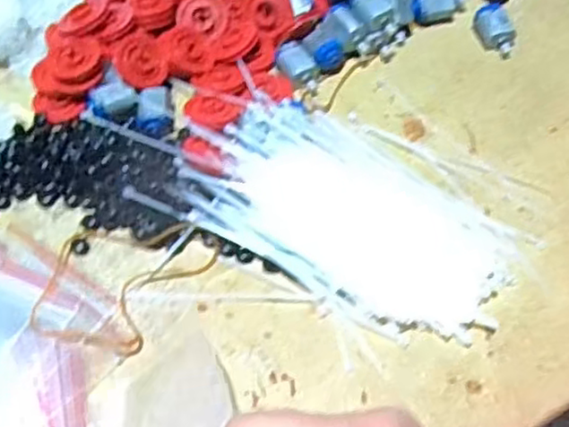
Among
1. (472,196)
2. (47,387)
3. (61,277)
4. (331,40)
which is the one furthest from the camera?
(331,40)

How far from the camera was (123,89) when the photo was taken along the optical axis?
39.3 centimetres

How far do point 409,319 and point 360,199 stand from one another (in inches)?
2.78

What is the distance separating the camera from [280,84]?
411 mm

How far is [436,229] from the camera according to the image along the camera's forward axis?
0.363 meters

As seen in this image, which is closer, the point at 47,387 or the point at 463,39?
the point at 47,387

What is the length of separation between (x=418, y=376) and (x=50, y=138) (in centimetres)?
23.1

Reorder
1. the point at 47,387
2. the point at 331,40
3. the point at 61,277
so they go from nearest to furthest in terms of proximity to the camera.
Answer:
1. the point at 47,387
2. the point at 61,277
3. the point at 331,40

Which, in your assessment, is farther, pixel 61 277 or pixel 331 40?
pixel 331 40

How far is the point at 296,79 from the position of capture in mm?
410

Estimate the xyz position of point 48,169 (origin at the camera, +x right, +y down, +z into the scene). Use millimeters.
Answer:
(-128, -23, 363)

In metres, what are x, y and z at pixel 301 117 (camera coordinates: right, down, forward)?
(0.010, -0.054, 0.384)

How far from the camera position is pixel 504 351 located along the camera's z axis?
0.329 m

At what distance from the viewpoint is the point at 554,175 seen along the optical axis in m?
0.386

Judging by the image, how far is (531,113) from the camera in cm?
41.0

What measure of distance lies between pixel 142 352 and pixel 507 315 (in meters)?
0.176

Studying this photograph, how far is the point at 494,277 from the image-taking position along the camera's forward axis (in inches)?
13.54

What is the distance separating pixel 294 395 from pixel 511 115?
0.212 m

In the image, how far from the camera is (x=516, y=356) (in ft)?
1.075

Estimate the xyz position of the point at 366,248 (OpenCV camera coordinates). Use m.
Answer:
(0.041, 0.018, 0.351)

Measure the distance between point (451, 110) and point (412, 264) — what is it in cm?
11.3

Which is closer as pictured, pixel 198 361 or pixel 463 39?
pixel 198 361

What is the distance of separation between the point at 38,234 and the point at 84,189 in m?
0.033
